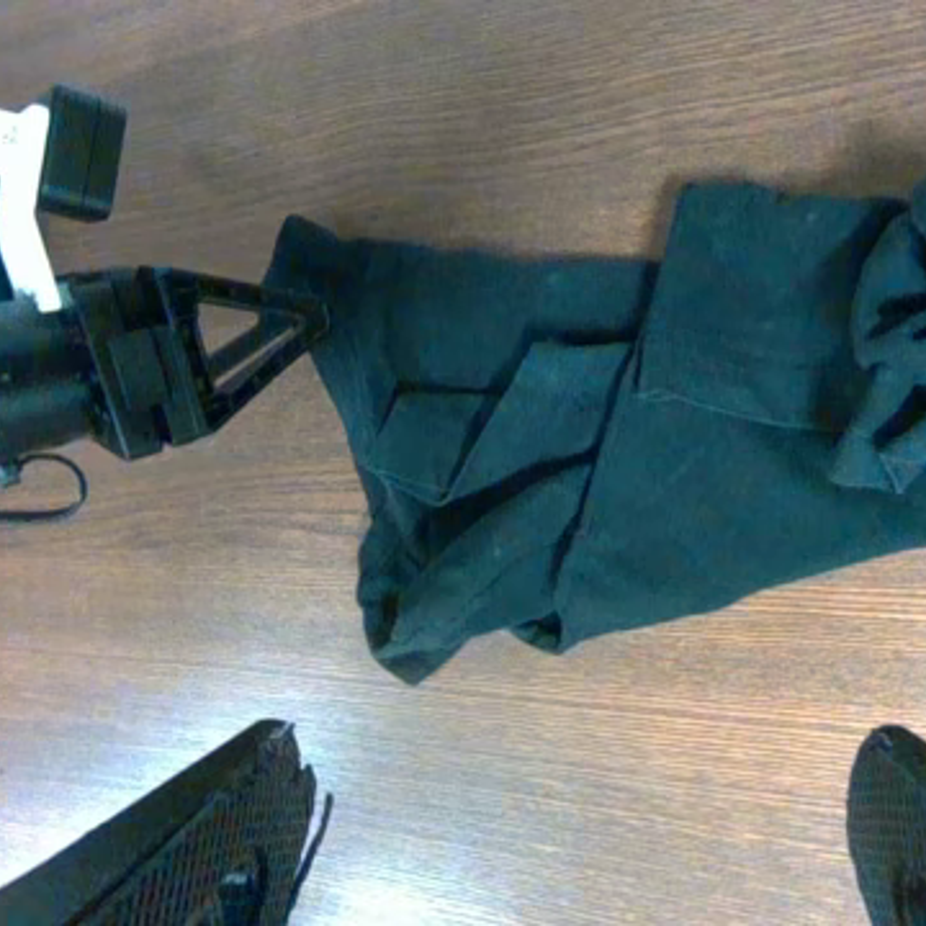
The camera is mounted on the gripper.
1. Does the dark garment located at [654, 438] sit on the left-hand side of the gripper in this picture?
No
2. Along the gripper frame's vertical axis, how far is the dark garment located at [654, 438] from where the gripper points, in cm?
5.7 cm down
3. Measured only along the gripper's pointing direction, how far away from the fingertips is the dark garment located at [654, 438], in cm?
23.0 cm
